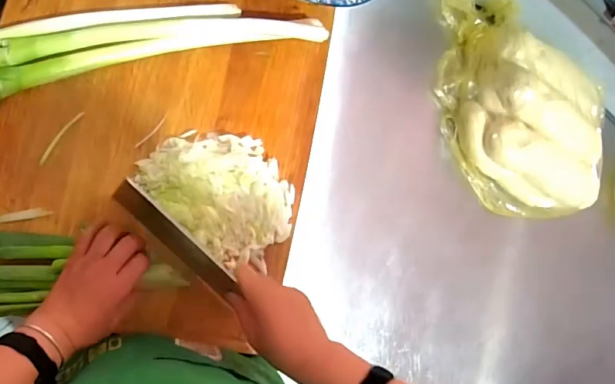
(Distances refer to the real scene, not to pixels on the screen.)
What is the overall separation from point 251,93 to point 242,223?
170 mm

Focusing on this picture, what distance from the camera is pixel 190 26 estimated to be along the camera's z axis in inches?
22.03

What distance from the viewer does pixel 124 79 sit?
545 millimetres

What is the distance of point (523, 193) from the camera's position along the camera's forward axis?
0.81 metres

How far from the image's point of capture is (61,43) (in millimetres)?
489

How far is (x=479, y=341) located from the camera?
2.753 ft

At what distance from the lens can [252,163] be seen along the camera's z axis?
59.0 cm

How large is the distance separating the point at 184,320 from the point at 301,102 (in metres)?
0.33

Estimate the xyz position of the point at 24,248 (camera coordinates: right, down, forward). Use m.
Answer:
(-0.318, 0.055, 0.470)

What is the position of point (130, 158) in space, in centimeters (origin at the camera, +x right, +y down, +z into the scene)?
(-20.9, -4.4, 54.6)

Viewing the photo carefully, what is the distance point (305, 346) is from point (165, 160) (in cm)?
27.6

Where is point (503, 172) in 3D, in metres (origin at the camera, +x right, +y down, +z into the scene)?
(0.341, -0.046, 0.779)

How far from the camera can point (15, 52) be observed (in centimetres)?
46.6

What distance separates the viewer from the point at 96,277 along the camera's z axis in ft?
1.49

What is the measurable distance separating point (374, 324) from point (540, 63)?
534mm

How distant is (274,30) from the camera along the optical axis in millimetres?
592
